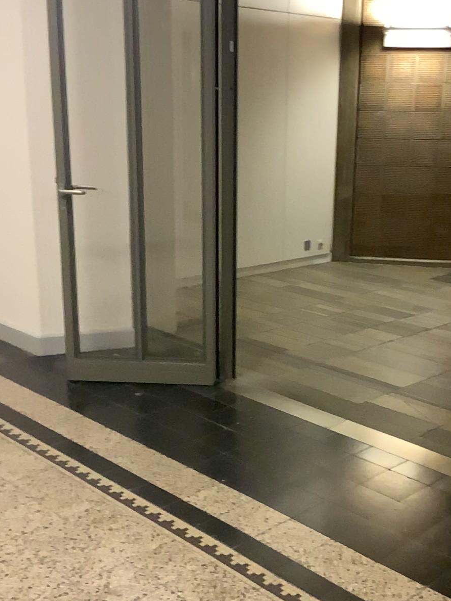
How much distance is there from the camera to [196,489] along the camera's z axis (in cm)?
324

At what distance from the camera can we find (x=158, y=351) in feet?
15.7

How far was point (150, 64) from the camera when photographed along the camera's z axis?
496cm

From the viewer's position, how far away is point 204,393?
168 inches

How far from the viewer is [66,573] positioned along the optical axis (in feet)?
8.77

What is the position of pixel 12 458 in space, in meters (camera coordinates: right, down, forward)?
(-0.90, 0.68, 3.53)

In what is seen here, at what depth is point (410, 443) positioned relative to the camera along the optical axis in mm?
3664

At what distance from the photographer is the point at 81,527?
9.71ft

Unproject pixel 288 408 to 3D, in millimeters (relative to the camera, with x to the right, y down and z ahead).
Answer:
(314, 541, 4050)

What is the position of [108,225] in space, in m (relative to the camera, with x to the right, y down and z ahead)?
(-0.70, -0.45, 4.96)

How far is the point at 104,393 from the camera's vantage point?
14.0 feet

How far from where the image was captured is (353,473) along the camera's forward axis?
3.37 metres
